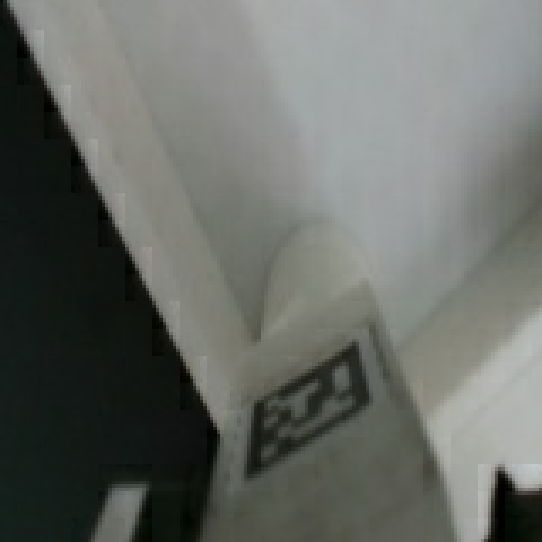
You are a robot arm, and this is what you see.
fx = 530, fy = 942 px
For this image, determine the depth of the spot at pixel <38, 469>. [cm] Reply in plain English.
The camera is separated from the spot at pixel <38, 469> by 18.2cm.

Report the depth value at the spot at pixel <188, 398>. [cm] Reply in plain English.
Relative to the camera, the spot at pixel <188, 398> sits at a depth of 17.2cm.

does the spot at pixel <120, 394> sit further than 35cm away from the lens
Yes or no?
No

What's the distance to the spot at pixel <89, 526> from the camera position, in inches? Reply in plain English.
The spot at pixel <89, 526> sits 7.3in from the camera.

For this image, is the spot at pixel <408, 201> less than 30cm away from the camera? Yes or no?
Yes

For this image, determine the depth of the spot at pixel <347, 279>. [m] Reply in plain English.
The range from the camera to the spot at pixel <347, 279> is 0.133m.

